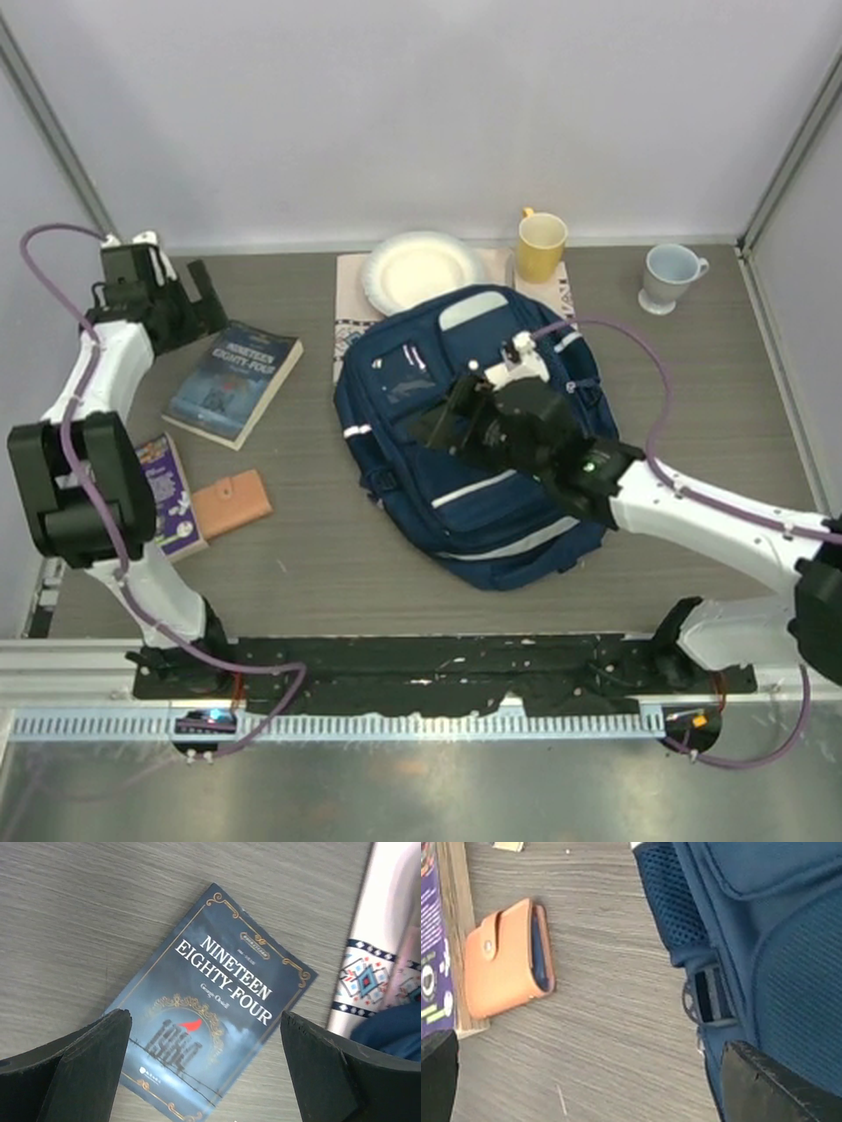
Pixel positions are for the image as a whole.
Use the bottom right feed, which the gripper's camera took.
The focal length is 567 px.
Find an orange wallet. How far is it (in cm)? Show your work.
Pixel: (506, 959)
Endpoints: (499, 911), (513, 1008)
Size in pixels = sqrt((513 - 499)^2 + (1008 - 911)^2) = 98 px
Physical size: about 8.1 cm
Distance from the camera = focal length * physical size / size in pixels = 567 * 8.1 / 98 = 46.9 cm
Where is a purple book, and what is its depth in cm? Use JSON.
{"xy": [424, 946], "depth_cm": 54.9}
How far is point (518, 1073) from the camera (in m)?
0.473
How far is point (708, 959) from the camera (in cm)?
28.4
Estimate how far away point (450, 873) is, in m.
0.521
